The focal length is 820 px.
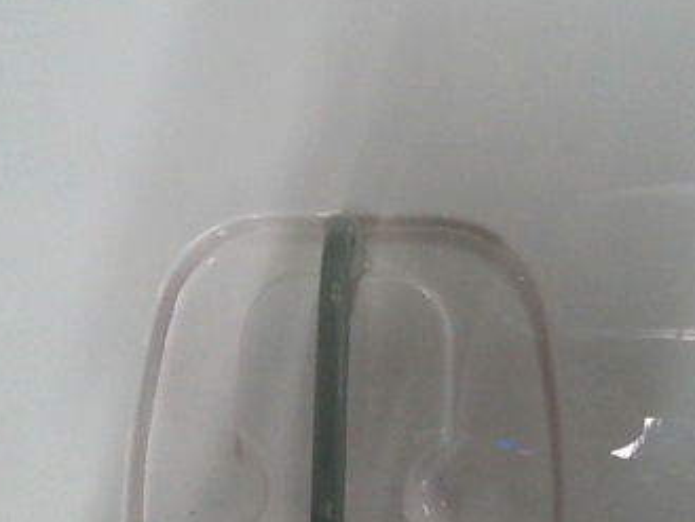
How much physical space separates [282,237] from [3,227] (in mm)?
62

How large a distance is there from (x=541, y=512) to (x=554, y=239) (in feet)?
0.189

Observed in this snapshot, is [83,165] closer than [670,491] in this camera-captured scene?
No

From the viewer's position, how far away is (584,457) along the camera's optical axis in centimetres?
16.7

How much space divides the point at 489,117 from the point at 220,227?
0.065m

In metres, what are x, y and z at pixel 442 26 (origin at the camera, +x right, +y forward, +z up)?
(0.021, 0.182, 0.051)

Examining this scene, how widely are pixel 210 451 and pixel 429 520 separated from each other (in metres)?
0.051

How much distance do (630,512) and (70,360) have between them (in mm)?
125

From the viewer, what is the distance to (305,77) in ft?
0.615

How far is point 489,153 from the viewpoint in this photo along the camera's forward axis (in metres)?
0.179

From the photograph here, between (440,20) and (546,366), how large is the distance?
0.259ft

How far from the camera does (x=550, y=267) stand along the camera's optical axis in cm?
17.4

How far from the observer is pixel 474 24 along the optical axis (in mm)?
180

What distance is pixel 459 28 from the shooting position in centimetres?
18.1

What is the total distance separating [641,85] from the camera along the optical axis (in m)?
0.172

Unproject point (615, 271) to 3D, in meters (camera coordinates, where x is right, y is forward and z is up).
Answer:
(0.057, 0.171, -0.002)

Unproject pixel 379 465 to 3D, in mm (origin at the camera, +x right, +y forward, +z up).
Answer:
(7, 175, -44)

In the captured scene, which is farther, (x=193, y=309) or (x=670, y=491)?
(x=193, y=309)

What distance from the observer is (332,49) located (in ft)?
0.613

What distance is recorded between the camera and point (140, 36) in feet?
0.627
